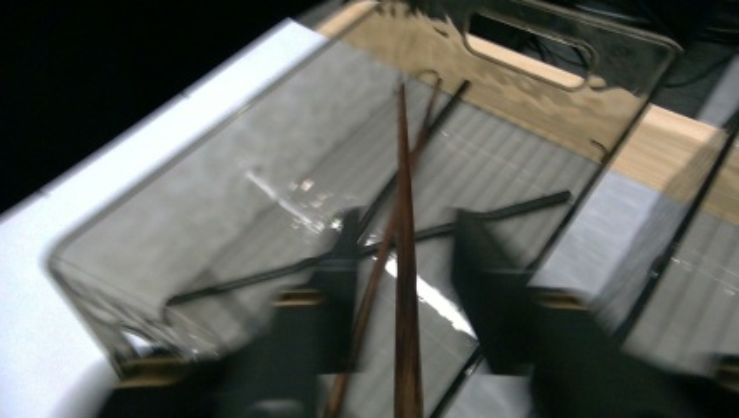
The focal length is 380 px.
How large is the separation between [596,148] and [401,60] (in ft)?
0.47

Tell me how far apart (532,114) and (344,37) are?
13.4 centimetres

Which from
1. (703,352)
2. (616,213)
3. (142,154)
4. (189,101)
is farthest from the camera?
(189,101)

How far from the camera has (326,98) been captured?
0.23 metres

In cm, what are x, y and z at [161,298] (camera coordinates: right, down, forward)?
(-11.6, 5.0, 21.0)

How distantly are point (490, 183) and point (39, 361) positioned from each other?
0.905ft

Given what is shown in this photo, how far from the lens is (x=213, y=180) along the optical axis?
199 millimetres

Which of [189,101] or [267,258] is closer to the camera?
[267,258]

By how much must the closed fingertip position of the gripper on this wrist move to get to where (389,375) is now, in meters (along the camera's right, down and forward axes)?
(0.001, 0.074, 0.071)

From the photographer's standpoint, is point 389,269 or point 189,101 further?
point 189,101

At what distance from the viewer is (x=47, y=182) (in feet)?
1.01

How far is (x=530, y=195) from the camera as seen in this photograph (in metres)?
0.23

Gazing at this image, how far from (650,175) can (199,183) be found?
25.6 cm

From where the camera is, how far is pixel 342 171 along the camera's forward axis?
25.3cm

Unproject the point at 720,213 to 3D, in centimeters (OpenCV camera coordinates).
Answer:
(19.6, 0.2, 21.0)

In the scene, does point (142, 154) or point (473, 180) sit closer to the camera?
point (473, 180)

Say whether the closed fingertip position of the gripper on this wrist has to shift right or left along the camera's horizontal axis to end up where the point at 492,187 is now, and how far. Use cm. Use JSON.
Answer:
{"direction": "right", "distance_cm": 6.7}

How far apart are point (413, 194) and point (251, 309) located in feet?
0.38

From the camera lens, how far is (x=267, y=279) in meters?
0.21

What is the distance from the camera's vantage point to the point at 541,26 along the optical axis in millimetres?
215

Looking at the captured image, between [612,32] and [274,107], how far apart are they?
0.18m

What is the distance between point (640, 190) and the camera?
0.724 feet

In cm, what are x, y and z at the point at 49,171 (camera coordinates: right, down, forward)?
(-26.8, -3.1, 31.5)

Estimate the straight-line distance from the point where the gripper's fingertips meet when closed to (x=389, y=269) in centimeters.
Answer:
10.2

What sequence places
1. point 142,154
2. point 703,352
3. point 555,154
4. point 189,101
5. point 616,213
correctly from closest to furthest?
point 703,352 < point 616,213 < point 555,154 < point 142,154 < point 189,101

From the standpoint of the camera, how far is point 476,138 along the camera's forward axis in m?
0.26

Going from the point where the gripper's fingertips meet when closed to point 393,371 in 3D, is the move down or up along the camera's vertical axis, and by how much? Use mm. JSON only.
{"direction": "down", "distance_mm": 73}
